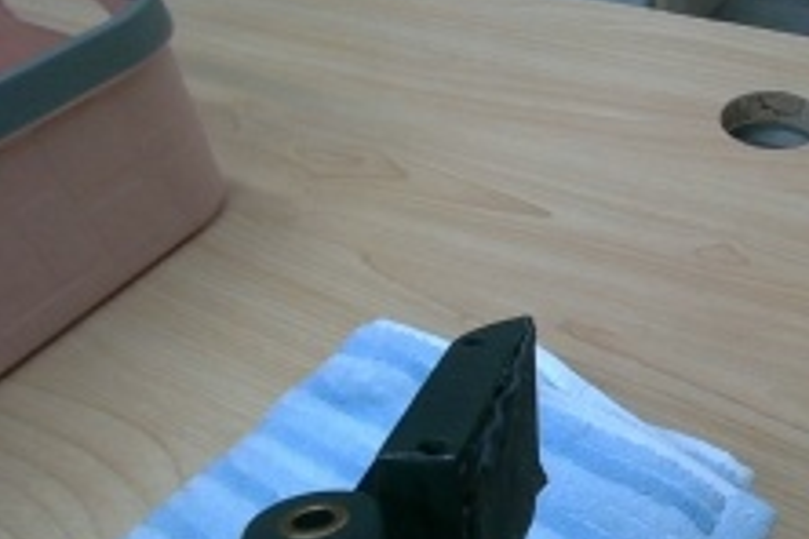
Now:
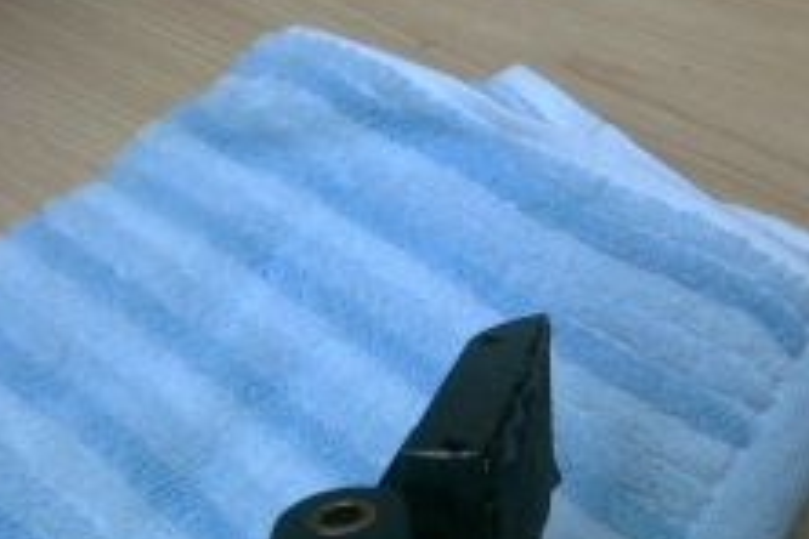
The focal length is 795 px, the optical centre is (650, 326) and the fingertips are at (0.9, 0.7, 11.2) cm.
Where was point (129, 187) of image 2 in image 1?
[280, 436]
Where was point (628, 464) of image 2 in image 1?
out of view
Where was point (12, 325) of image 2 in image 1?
[217, 534]
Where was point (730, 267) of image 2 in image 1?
[667, 480]
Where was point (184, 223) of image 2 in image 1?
[320, 460]
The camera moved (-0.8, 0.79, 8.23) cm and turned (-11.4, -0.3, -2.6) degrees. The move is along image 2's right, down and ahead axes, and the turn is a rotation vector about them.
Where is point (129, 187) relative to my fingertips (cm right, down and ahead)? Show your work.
In image 1: (280, 436)
Lens distortion: small
With the camera's turn undone = (280, 436) rotated by (11.4, 0.3, 2.6) degrees = (286, 260)
Disparity in x = 286 − 129 = 157 px
Pixels from centre = 286 − 650 = -364 px
Depth = (focal length × move right − pixels from centre × move ahead) / disparity = (795 × (-0.8) − (-364) × 8.23) / 157 = (-636 − (-2995.72)) / 157 = 2359.72 / 157 = 15.0 cm
Right of the camera = (x − centre x) × depth / focal length = (129 − 650) × 15.0 / 795 = -9.8 cm
Down from the camera = (y − centre y) × depth / focal length = (187 − 326) × 15.0 / 795 = -2.6 cm
Offset = (right, down, depth) − fingertips = (-9.8, -2.6, 15.0) − (0.9, 0.7, 11.2) = (-10.7, -3.3, 3.8) cm
Between the fingers? no
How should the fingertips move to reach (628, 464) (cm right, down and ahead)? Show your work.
In image 1: out of view, so can't triangulate
Estimated depth ≈ 11.4 cm
Right of the camera = (x − centre x) × depth / focal length = (628 − 650) × 11.4 / 795 = -0.3 cm
Down from the camera = (y − centre y) × depth / focal length = (464 − 326) × 11.4 / 795 = 2.0 cm
Offset = (right, down, depth) − fingertips = (-0.3, 2.0, 11.4) − (0.9, 0.7, 11.2) = (-1.2, 1.3, 0.2) cm
Between the fingers? maybe
